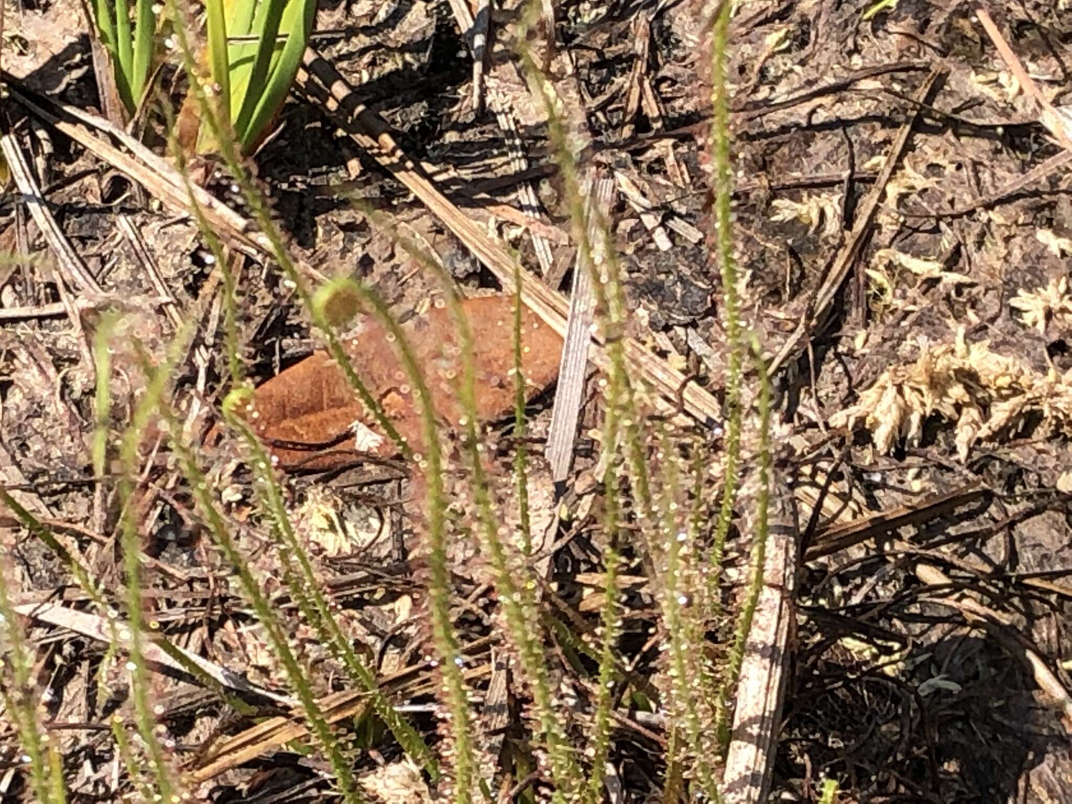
Q: open gripper how much for the plant debris at <343, 420>? I need it in centimeters.
A: 2.5 centimeters
